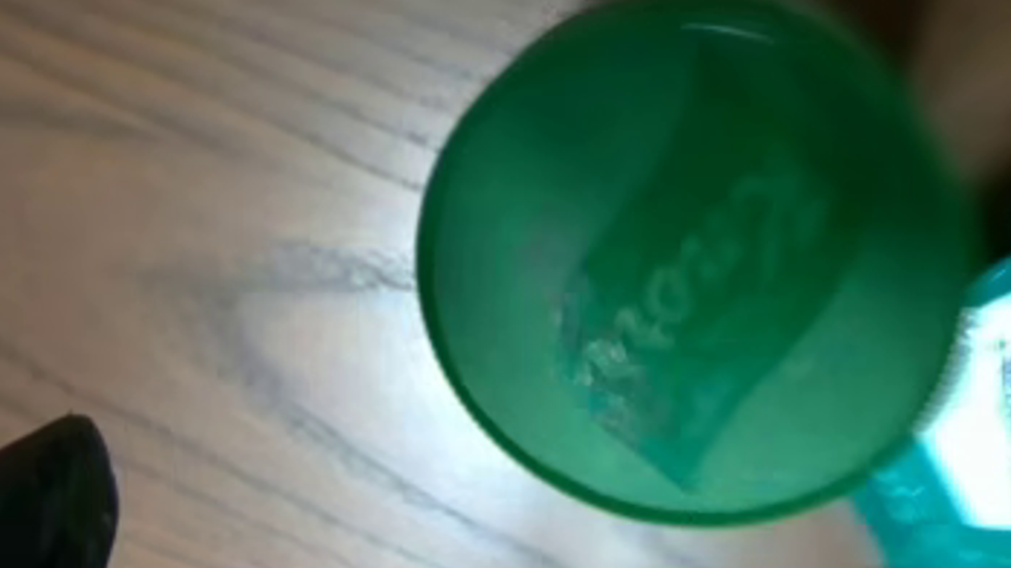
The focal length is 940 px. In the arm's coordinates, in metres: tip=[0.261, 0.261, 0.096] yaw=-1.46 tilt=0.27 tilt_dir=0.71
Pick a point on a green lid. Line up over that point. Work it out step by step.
Green lid: at (699, 265)
Where the gripper would land: (605, 410)
Gap right in the image ~ 0.010 m
Gap up in the image ~ 0.020 m
Image right, in the arm's axes = (cos(yaw), sin(yaw)) = (cos(-1.46), sin(-1.46)) = (0.111, -0.994)
Image up, in the arm's axes = (-sin(yaw), cos(yaw)) = (0.994, 0.111)
Move = gap right * image right + gap up * image up = 0.010 * (0.111, -0.994) + 0.020 * (0.994, 0.111) = (0.021, -0.008) m
New position = tip + move = (0.261, 0.261) + (0.021, -0.008) = (0.282, 0.253) m
Distance to move = sqrt(0.021**2 + (-0.008)**2) = 0.022 m
Lined up before the move (within 0.02 m)? 0.022 >= 0.02, so no
